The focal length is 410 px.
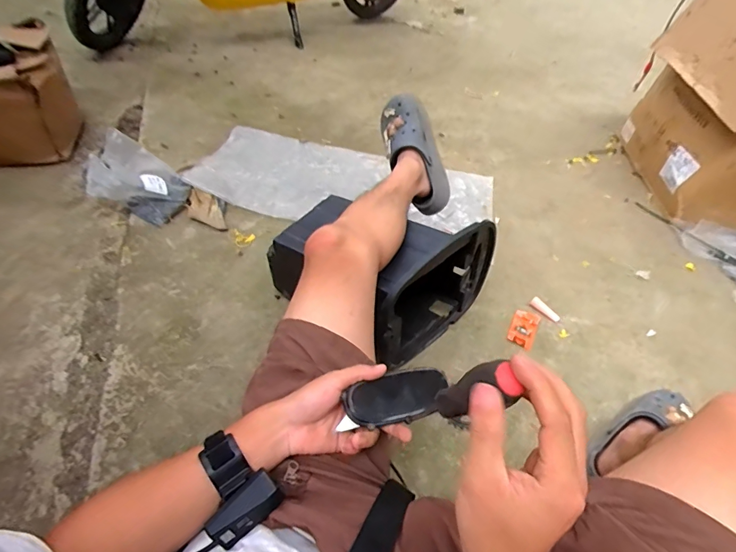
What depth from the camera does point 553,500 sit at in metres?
0.241

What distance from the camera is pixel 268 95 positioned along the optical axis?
1.392 meters

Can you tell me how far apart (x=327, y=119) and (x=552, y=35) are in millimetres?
1456

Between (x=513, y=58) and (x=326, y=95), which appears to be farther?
(x=513, y=58)

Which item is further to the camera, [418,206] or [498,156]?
[498,156]

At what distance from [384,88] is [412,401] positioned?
1.370m

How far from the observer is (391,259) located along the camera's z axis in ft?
2.280

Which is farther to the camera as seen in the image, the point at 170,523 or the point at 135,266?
the point at 135,266

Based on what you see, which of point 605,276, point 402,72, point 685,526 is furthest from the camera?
point 402,72

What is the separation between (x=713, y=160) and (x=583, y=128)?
17.83 inches

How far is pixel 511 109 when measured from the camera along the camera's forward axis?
5.066 ft

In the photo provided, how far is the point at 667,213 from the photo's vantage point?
1.201 m

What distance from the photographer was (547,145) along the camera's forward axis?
1.375 meters

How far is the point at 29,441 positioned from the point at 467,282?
0.789 meters

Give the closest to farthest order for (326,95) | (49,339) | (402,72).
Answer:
(49,339), (326,95), (402,72)

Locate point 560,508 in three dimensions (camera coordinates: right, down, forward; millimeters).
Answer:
(112, 135, 240)

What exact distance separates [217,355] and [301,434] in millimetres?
395

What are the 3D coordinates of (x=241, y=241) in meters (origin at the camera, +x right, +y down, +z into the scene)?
(-0.291, -0.079, 0.950)

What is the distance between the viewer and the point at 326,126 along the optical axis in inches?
53.73

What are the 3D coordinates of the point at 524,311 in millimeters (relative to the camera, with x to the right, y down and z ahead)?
(343, 79, 909)

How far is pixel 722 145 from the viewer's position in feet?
3.430

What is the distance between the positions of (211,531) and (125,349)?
50.3 cm

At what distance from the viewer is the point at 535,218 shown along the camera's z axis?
1.129m
